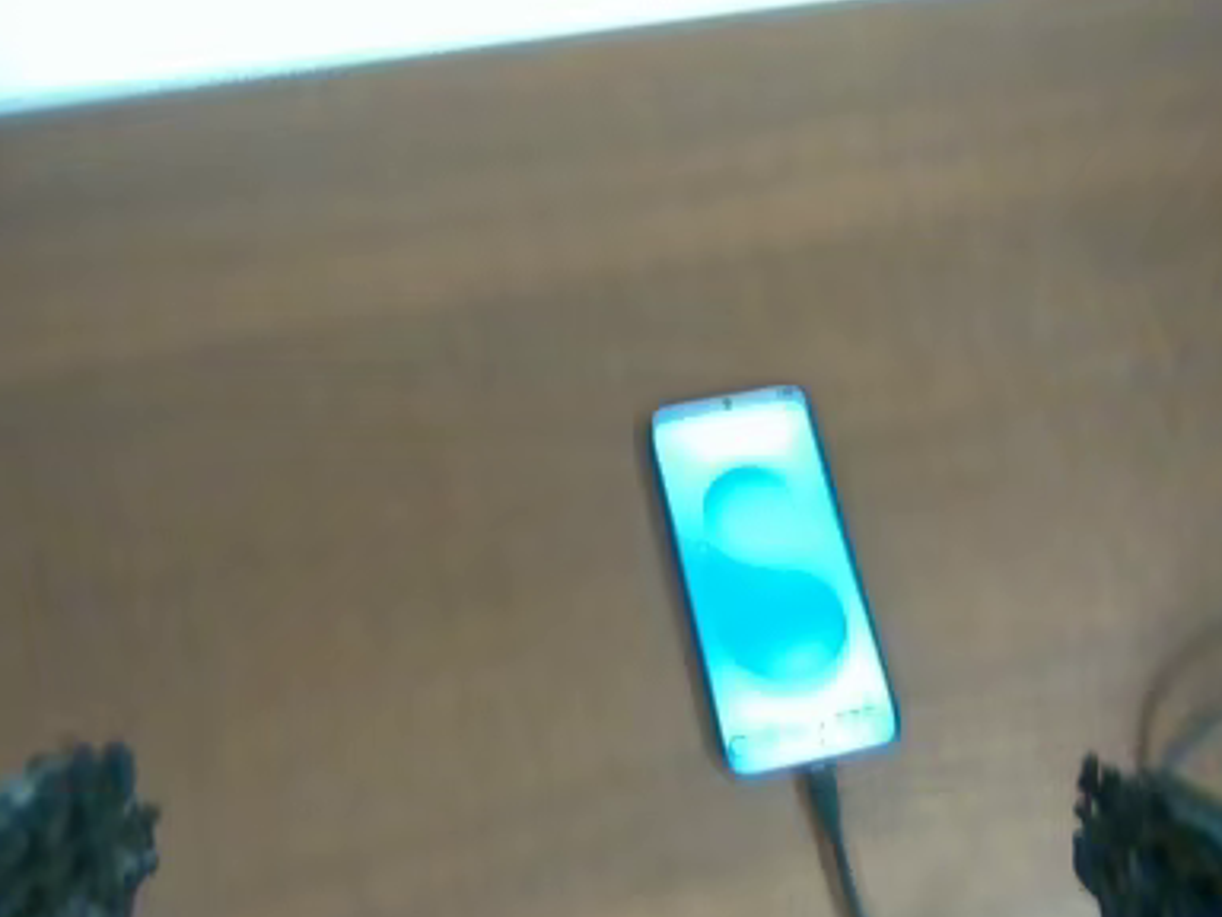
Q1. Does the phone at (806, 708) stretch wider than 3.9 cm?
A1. yep

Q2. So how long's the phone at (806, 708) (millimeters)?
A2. 165 mm

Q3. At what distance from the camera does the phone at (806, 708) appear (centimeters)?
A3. 42.8 cm

